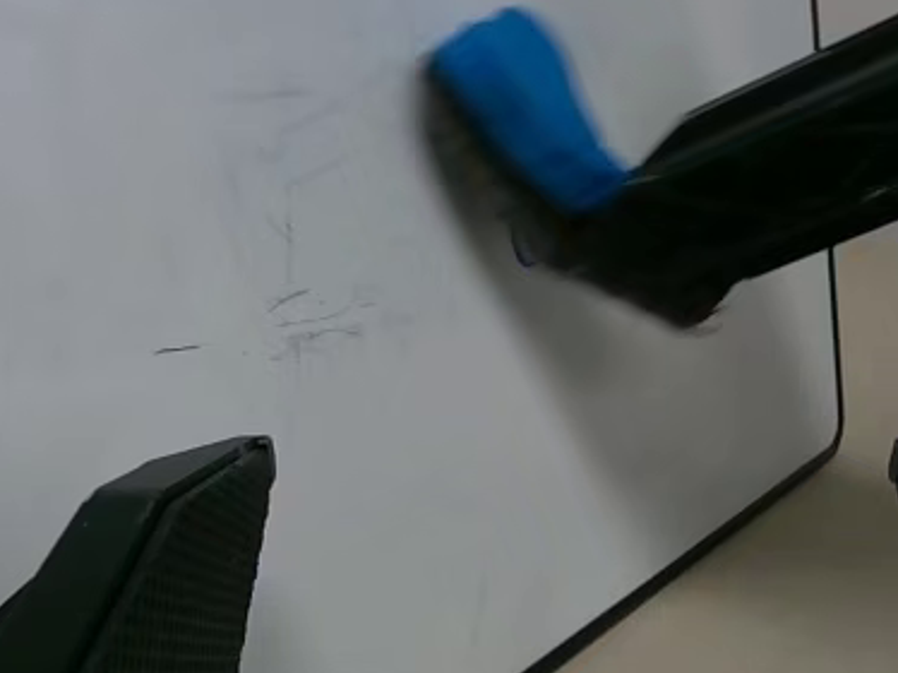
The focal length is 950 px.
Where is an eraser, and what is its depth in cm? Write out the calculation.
Position in the image: (527, 99)
Edges: (468, 24), (606, 201)
Apparent size = √((606 − 468)² + (201 − 24)²) = 224 px
Real size ≈ 3.8 cm
Distance = focal length × real size / apparent size = 950 × 3.8 / 224 = 16.1 cm
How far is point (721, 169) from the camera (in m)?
0.150
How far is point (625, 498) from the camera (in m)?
0.217
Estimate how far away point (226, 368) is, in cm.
14.0
